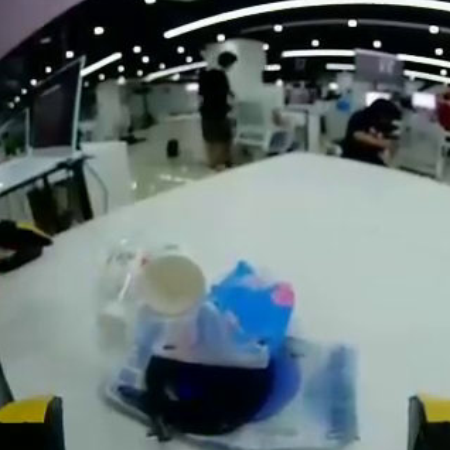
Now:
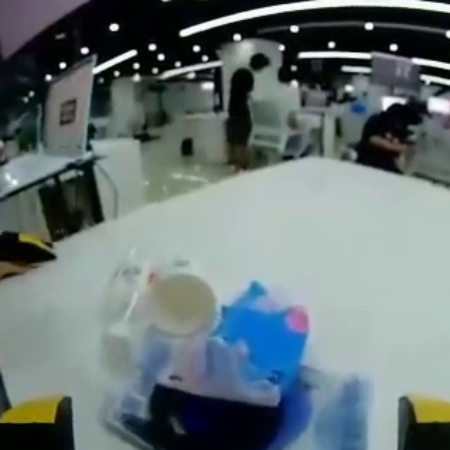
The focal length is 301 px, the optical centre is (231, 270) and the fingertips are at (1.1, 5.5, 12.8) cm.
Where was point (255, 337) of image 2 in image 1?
[243, 311]
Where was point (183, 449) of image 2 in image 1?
[177, 415]
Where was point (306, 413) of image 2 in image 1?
[295, 380]
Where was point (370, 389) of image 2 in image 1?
[355, 357]
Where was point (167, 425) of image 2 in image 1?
[163, 394]
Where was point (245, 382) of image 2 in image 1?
[235, 347]
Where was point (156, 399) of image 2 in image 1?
[151, 370]
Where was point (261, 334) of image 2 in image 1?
[248, 308]
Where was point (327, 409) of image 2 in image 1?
[315, 375]
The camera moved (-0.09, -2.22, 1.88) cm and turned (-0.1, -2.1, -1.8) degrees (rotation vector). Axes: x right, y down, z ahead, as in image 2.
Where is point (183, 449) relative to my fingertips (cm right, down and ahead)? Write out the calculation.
Same point in image 1: (177, 415)
Lens distortion: too large to triangulate
Depth by eye ≈ 18.9 cm
Right of the camera ≈ -3.5 cm
Down from the camera ≈ 13.0 cm
Offset = (right, down, depth) - fingertips = (-3.5, 13.0, 18.9) - (1.1, 5.5, 12.8) = (-4.6, 7.5, 6.1) cm
Between the fingers? no
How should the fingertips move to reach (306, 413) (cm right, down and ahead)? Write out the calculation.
Same point in image 1: (295, 380)
Lens distortion: too large to triangulate
Depth by eye ≈ 21.7 cm
Right of the camera ≈ 6.0 cm
Down from the camera ≈ 11.5 cm
Offset = (right, down, depth) - fingertips = (6.0, 11.5, 21.7) - (1.1, 5.5, 12.8) = (4.9, 6.0, 8.9) cm
Between the fingers? no
